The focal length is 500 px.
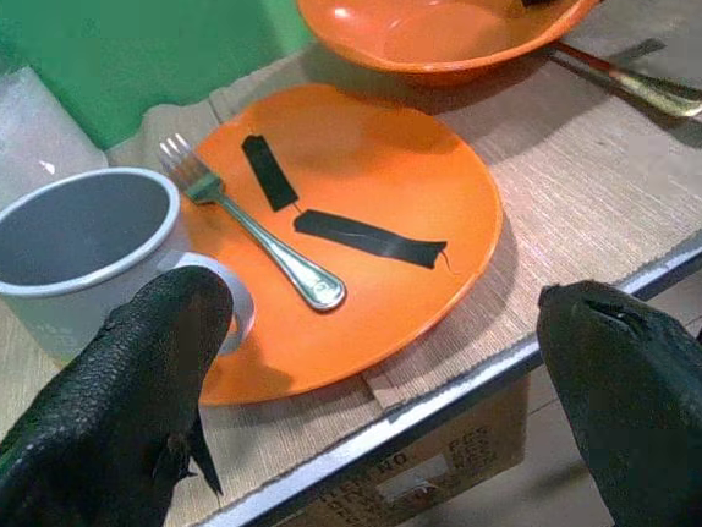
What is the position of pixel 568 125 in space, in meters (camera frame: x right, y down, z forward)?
(0.126, -0.081, 0.293)

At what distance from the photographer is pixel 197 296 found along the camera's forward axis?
87mm

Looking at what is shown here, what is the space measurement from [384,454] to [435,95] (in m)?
0.233

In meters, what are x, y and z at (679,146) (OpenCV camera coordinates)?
(0.172, -0.061, 0.264)

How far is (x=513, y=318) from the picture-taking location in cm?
22.7

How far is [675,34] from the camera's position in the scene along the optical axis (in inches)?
12.48

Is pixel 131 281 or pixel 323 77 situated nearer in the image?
pixel 131 281

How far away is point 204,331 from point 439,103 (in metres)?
0.280

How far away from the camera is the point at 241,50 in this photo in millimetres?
411

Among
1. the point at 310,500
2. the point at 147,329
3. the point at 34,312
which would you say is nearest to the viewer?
the point at 147,329

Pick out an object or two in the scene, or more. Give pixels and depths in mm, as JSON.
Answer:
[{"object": "orange plate", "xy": [360, 193], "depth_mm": 291}]

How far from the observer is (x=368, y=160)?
0.998 feet

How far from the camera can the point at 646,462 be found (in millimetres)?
71

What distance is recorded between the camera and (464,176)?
27.1cm

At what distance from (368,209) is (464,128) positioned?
86 mm

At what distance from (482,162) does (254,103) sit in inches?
7.03

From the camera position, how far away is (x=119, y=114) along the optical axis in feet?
1.311

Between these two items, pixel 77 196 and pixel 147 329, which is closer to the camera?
pixel 147 329
